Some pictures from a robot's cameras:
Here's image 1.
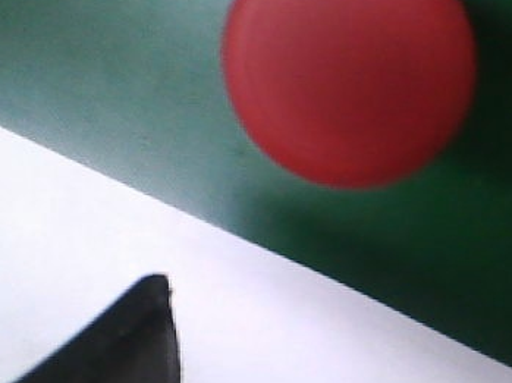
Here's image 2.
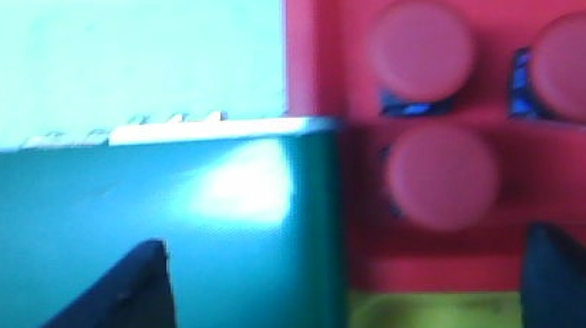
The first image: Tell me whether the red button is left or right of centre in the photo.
right
